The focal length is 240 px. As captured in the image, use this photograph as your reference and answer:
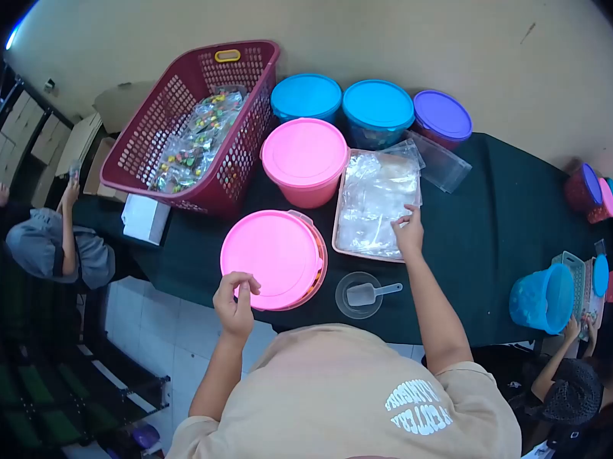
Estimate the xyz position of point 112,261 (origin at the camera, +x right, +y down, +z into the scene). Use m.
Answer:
(-0.846, 0.132, 0.754)

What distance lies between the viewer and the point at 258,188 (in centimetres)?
73.6

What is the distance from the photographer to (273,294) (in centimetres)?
45.6

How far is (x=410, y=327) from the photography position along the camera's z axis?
1.687ft

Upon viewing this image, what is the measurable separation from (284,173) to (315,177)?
0.249ft

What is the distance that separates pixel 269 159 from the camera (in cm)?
56.2

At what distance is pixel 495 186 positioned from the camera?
2.057 ft

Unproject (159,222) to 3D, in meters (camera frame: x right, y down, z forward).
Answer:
(-0.531, -0.027, 0.731)

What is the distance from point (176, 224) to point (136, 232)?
0.669 feet

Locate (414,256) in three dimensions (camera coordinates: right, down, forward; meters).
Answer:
(0.236, 0.060, 0.477)

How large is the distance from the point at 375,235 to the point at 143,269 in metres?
0.82

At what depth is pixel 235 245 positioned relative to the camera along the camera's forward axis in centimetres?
48.2

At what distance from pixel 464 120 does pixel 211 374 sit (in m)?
0.92

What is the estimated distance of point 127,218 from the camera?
80.4cm

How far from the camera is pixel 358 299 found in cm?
59.8

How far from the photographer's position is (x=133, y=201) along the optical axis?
0.79 metres

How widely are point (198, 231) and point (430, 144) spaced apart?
786 millimetres
